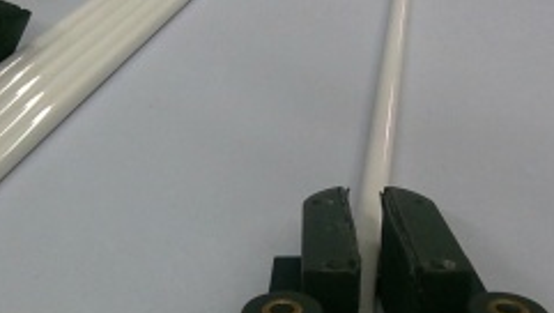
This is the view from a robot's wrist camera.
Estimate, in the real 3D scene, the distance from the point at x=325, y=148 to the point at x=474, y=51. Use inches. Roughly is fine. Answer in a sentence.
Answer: The point at x=325, y=148 and the point at x=474, y=51 sit about 2 inches from each other.
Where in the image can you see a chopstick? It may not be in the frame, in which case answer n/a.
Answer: x=394, y=72
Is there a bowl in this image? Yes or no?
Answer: no
